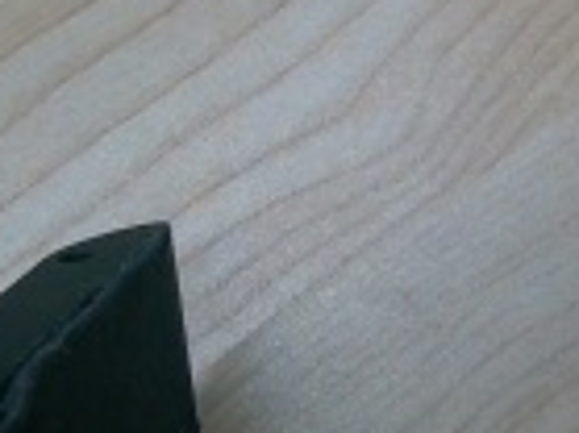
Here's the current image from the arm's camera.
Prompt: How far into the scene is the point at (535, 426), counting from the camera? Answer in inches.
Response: 3.9

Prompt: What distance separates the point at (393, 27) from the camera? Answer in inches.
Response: 5.1

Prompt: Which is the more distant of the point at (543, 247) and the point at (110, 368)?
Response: point at (543, 247)

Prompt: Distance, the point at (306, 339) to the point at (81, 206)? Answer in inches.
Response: 1.4

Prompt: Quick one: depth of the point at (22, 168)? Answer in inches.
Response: 5.0

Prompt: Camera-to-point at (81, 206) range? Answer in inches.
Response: 4.9

